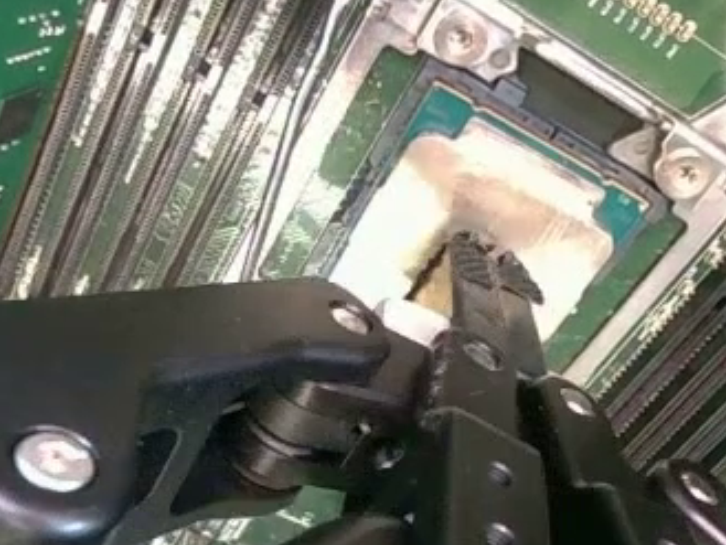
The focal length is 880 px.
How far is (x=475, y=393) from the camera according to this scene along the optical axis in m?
0.11

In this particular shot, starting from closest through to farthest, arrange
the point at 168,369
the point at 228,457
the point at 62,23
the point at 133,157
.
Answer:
1. the point at 168,369
2. the point at 228,457
3. the point at 62,23
4. the point at 133,157

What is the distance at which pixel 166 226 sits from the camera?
0.557 feet

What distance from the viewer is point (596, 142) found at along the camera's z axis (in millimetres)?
156

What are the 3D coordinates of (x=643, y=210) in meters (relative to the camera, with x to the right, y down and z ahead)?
(0.051, -0.011, 0.157)

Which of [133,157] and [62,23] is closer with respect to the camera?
[62,23]

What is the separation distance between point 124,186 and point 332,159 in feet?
0.13

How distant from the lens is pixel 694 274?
0.551 ft

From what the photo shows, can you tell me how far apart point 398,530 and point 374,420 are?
1.07 inches

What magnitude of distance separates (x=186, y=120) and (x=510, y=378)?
0.247 ft

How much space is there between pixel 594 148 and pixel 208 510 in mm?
95

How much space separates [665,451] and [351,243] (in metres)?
0.09

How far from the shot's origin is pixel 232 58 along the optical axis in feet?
0.50

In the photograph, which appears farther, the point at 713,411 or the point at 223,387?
the point at 713,411

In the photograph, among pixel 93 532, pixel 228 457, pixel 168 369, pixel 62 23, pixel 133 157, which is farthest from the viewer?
pixel 133 157

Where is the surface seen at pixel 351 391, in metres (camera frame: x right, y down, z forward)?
(-0.001, 0.015, 0.108)

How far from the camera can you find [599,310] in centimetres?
17.3

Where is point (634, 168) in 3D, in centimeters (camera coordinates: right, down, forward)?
(4.9, -1.8, 15.6)

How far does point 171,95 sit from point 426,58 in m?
0.04

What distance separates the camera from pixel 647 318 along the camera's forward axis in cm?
17.3

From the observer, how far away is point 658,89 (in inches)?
5.94

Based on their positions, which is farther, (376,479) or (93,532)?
(376,479)

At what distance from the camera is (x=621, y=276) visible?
16.9cm
